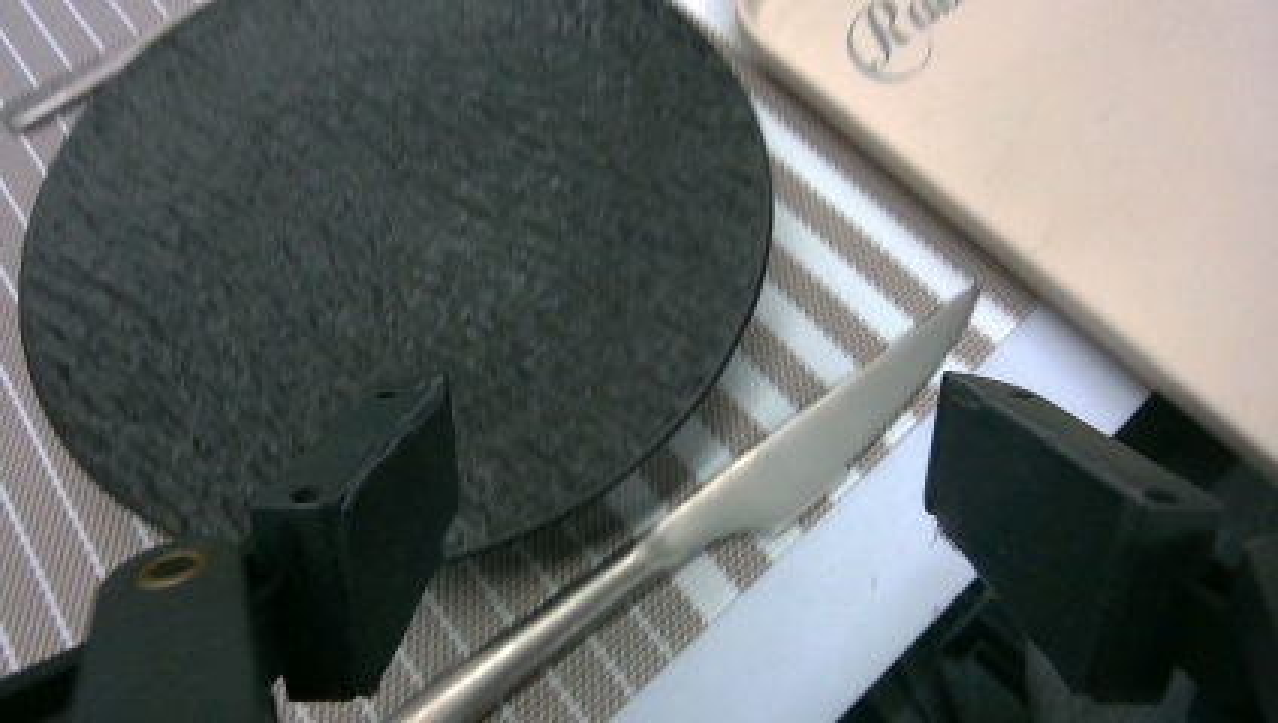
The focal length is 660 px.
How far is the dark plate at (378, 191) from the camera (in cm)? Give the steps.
Actual span ≈ 20.5 cm
Opposite edges: (22, 277), (761, 277)
Span in pixels = 761 − 22 = 739 px
Depth = focal length × actual span ÷ span in pixels = 660 × 20.5 ÷ 739 = 18.3 cm
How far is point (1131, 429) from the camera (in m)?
0.18
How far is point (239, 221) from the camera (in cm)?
19.6
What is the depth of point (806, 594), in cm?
16.6
